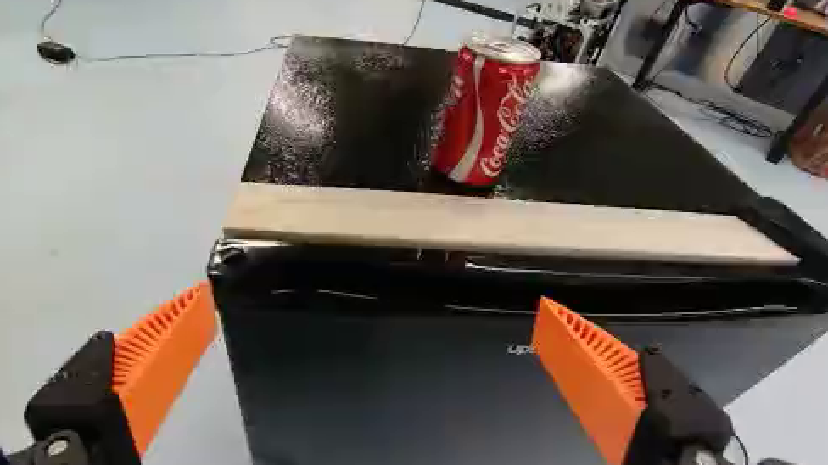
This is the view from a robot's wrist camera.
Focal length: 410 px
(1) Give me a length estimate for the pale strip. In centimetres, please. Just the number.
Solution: 43
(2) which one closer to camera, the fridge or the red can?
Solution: red can
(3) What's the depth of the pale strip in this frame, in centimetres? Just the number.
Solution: 31
